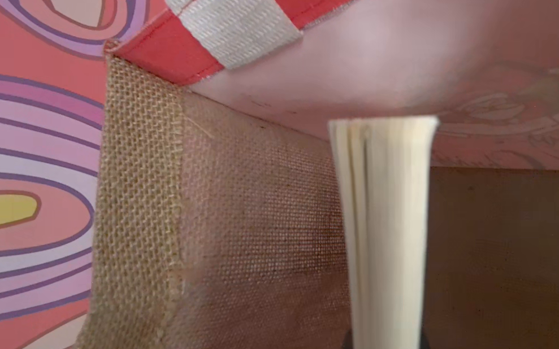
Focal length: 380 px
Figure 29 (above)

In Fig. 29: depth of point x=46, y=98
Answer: 40.3 cm
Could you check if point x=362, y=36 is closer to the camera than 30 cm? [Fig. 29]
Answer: yes
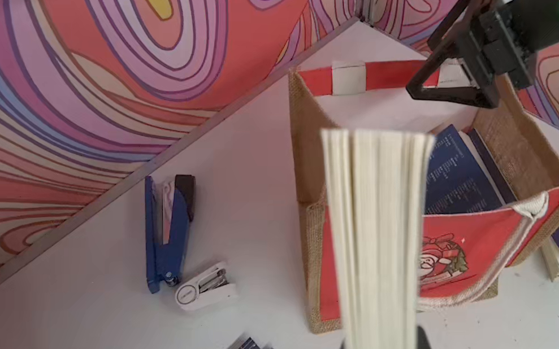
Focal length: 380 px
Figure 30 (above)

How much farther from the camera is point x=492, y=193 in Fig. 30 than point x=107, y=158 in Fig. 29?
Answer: 24.3 cm
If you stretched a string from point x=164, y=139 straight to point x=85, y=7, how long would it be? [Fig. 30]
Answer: 22.8 cm
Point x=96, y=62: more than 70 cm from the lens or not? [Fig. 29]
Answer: no
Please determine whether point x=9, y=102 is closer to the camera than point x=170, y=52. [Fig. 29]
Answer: no
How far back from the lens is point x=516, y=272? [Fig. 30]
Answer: 48.9 cm
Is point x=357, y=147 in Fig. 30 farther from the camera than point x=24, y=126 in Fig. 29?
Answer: no
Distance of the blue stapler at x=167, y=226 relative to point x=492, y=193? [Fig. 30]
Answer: 42.0 cm
